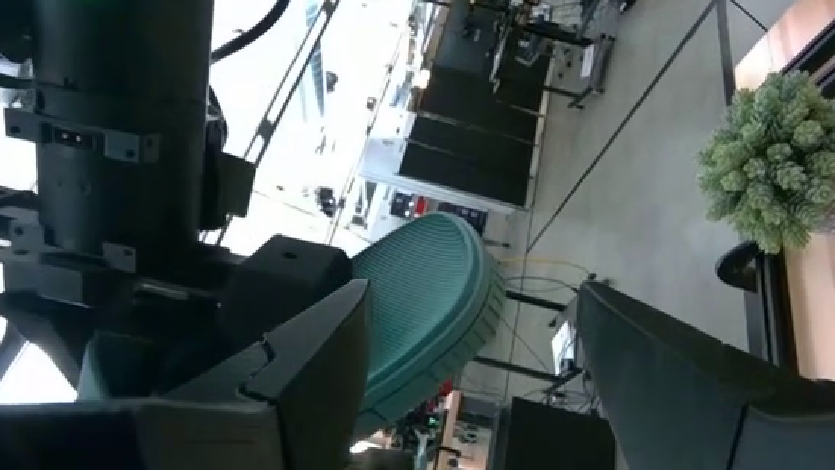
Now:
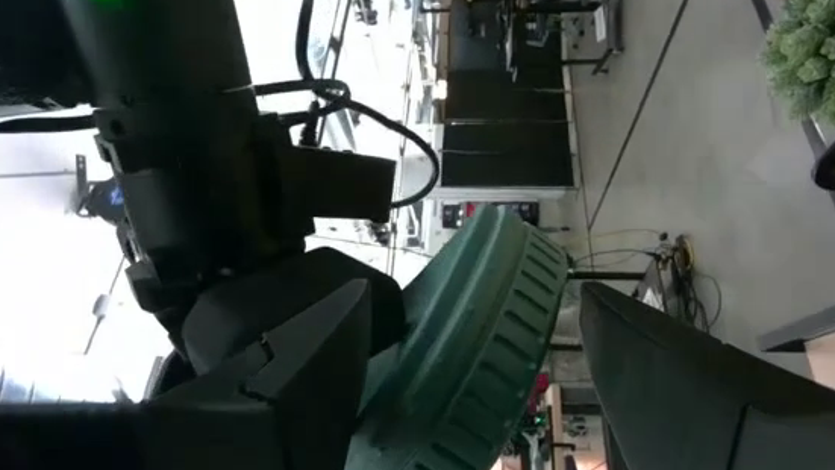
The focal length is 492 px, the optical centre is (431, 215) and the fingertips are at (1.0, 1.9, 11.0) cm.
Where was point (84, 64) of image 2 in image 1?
[38, 35]
